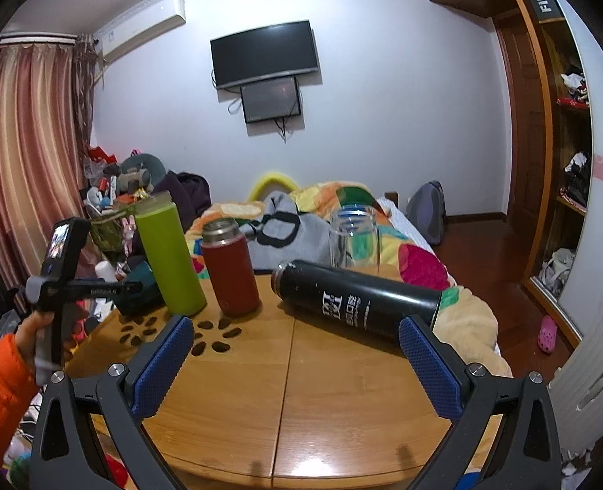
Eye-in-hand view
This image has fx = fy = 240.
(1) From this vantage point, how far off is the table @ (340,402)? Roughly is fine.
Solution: about 185 millimeters
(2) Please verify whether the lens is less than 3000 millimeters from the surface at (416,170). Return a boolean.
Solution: true
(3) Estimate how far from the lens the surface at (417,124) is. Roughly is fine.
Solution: about 1562 millimeters
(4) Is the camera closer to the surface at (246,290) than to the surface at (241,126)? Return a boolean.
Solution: true
